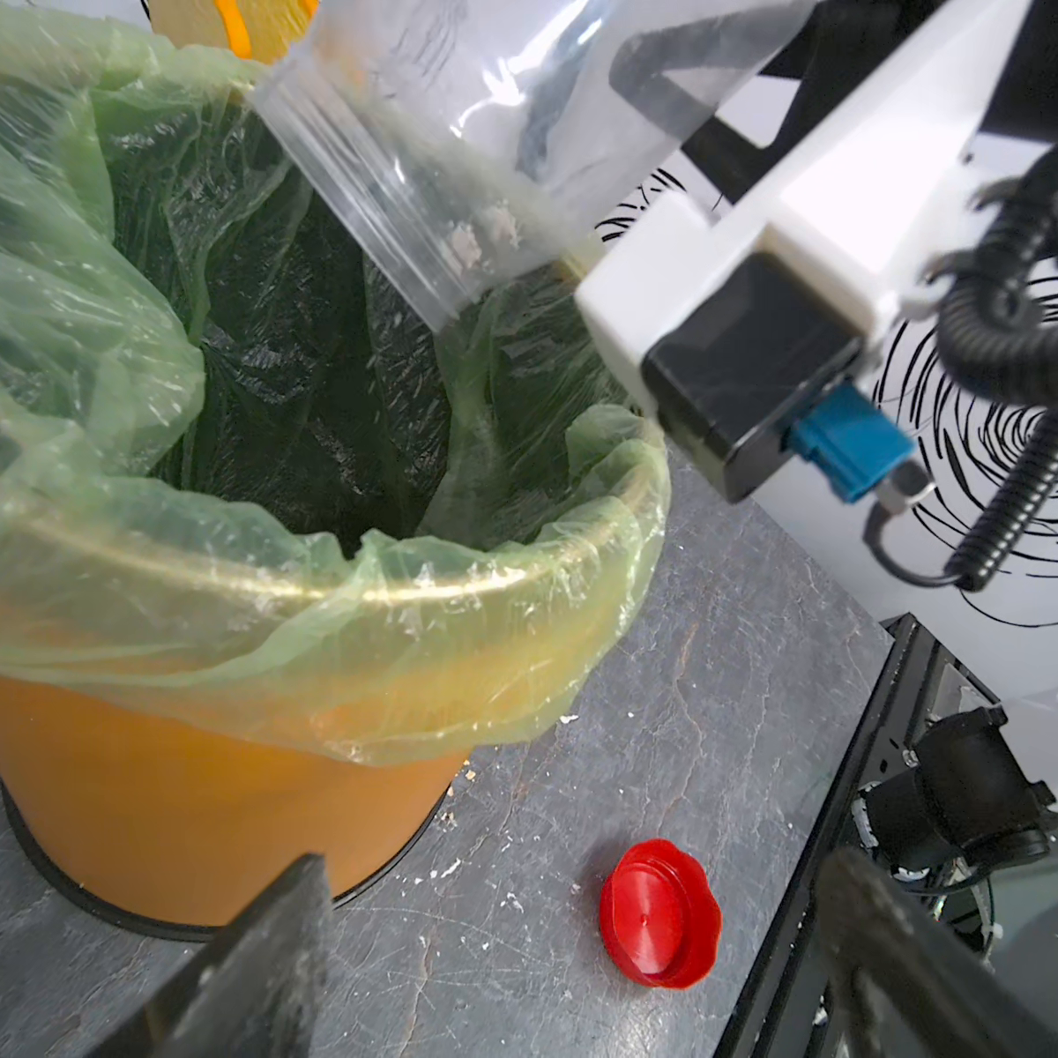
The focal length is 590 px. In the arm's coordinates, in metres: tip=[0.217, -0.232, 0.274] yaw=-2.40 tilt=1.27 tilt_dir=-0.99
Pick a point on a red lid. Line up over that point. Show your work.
Red lid: at (659, 912)
Where the gripper would land: (315, 1043)
Gap right in the picture ≈ 0.188 m
Gap up in the picture ≈ 0.066 m
Picture right, in the arm's axes = (cos(yaw), sin(yaw)) = (cos(-2.40), sin(-2.40)) = (-0.737, -0.675)
Picture up, in the arm's axes = (-sin(yaw), cos(yaw)) = (0.675, -0.737)
Move = gap right × picture right + gap up × picture up = 0.188 × (-0.737, -0.675) + 0.066 × (0.675, -0.737) = (-0.094, -0.176) m
Target = tip + move = (0.217, -0.232) + (-0.094, -0.176) = (0.123, -0.408) m
Distance to move = √((-0.094)² + (-0.176)²) = 0.200 m
Lined up already (within 0.02 m)? 0.200 ≥ 0.02, so no
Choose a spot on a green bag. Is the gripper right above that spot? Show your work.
Green bag: at (236, 512)
Where the gripper would land: (315, 1043)
Gap right in the picture ≈ -0.066 m
Gap up in the picture ≈ 0.047 m
Picture right, in the arm's axes = (cos(yaw), sin(yaw)) = (cos(-2.40), sin(-2.40)) = (-0.737, -0.675)
Picture up, in the arm's axes = (-sin(yaw), cos(yaw)) = (0.675, -0.737)
Move = gap right × picture right + gap up × picture up = -0.066 × (-0.737, -0.675) + 0.047 × (0.675, -0.737) = (0.080, 0.010) m
Target = tip + move = (0.217, -0.232) + (0.080, 0.010) = (0.297, -0.222) m
Distance to move = √(0.080² + 0.010²) = 0.081 m
Lined up (within 0.02 m)? 0.081 ≥ 0.02, so no
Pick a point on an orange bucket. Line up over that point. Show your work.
Orange bucket: at (171, 813)
Where the gripper would land: (315, 1043)
Gap right in the picture ≈ -0.075 m
Gap up in the picture ≈ 0.040 m
Picture right, in the arm's axes = (cos(yaw), sin(yaw)) = (cos(-2.40), sin(-2.40)) = (-0.737, -0.675)
Picture up, in the arm's axes = (-sin(yaw), cos(yaw)) = (0.675, -0.737)
Move = gap right × picture right + gap up × picture up = -0.075 × (-0.737, -0.675) + 0.040 × (0.675, -0.737) = (0.082, 0.021) m
Target = tip + move = (0.217, -0.232) + (0.082, 0.021) = (0.299, -0.211) m
Distance to move = √(0.082² + 0.021²) = 0.085 m
Lined up already (within 0.02 m)? 0.085 ≥ 0.02, so no
